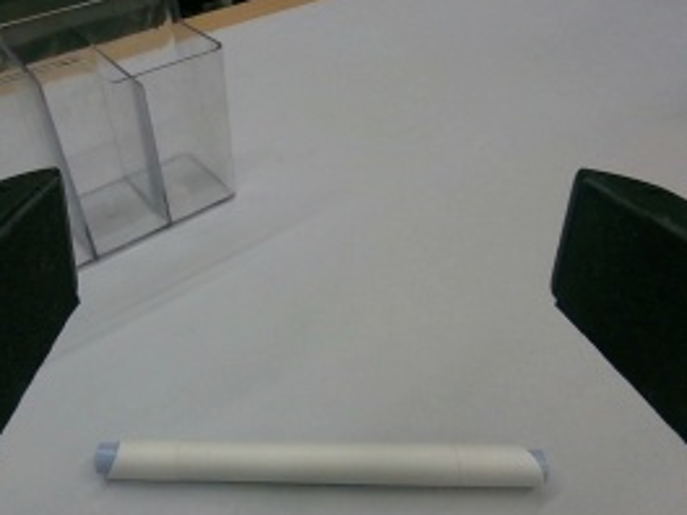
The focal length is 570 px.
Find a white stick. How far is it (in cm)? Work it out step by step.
Location: (141, 461)
Edges: (94, 460), (545, 467)
Apparent size = sqrt((545 - 94)^2 + (467 - 460)^2) = 451 px
Actual size ≈ 14.9 cm
Depth = focal length * actual size / apparent size = 570 * 14.9 / 451 = 18.8 cm
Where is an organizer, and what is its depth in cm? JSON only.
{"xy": [79, 89], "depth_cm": 23.6}
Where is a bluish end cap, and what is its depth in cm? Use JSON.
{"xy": [110, 448], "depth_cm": 19.5}
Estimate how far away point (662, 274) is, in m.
0.07
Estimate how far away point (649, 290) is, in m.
0.08
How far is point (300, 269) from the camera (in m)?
0.27
